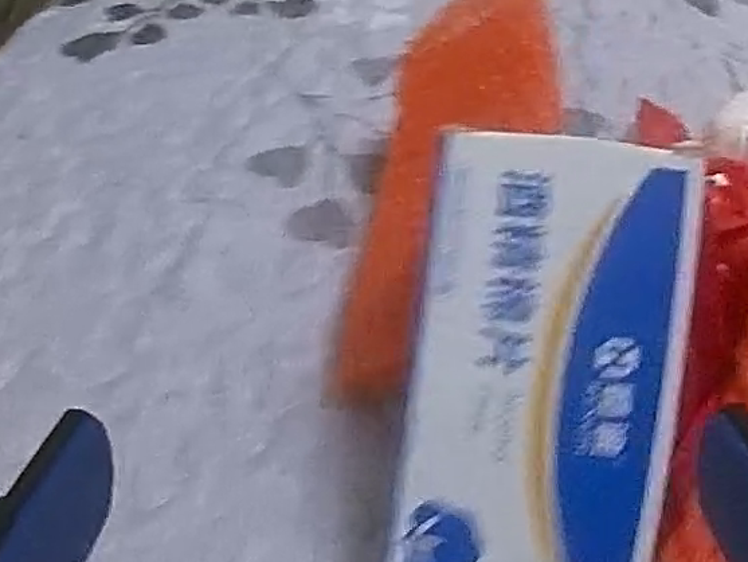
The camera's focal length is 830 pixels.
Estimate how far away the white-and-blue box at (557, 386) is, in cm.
16.8
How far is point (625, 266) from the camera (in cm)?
15.9
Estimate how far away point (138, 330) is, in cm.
24.2
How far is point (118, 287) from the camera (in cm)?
25.6
